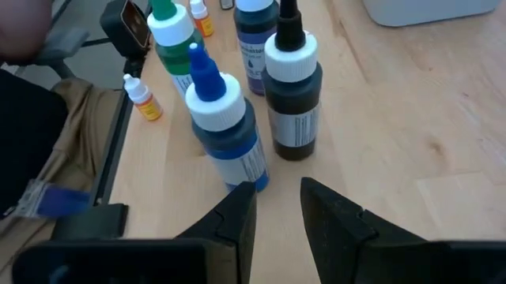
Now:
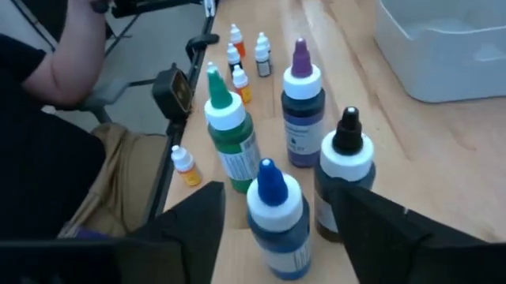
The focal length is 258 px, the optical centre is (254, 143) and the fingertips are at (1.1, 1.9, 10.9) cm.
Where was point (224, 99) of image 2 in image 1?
[167, 8]
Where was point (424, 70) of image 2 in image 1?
out of view
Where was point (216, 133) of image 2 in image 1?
[163, 51]
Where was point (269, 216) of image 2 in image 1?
[208, 112]
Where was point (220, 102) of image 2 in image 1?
[162, 12]
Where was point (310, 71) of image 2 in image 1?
out of view
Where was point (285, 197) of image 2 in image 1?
[222, 91]
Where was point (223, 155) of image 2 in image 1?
[175, 77]
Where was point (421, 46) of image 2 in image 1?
out of view
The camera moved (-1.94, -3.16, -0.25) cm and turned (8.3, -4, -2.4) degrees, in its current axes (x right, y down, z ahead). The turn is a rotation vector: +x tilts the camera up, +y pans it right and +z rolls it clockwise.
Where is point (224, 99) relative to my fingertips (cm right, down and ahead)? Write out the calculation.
Match in image 1: (167, 8)
Lens distortion: small
Corrected for the turn = (167, 8) rotated by (-8.3, 4, 2.4) degrees = (196, 52)
Shift in y = 52 − 99 = -47 px
Pixels from centre = 52 − 143 = -91 px
Depth = (focal length × move down − pixels from centre × move ahead) / shift = (258 × (-3.16) − (-91) × (-0.25)) / (-47) = (-815.28 − 22.75) / (-47) = -838.03 / (-47) = 17.8 cm
Right of the camera = (x − centre x) × depth / focal length = (224 − 254) × 17.8 / 258 = -2.1 cm
Down from the camera = (y − centre y) × depth / focal length = (99 − 143) × 17.8 / 258 = -3.0 cm
Offset = (right, down, depth) − fingertips = (-2.1, -3.0, 17.8) − (1.1, 1.9, 10.9) = (-3.2, -4.9, 6.9) cm
Is that point where the fingertips would close? no
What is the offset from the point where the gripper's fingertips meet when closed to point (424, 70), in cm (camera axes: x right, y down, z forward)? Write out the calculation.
Match in image 1: out of view, so can't triangulate
Depth ≈ 24.5 cm
Right of the camera ≈ 16.4 cm
Down from the camera ≈ -7.0 cm
Offset = (right, down, depth) − fingertips = (16.4, -7.0, 24.5) − (1.1, 1.9, 10.9) = (15.3, -8.9, 13.6) cm
Is that point where the fingertips would close? no
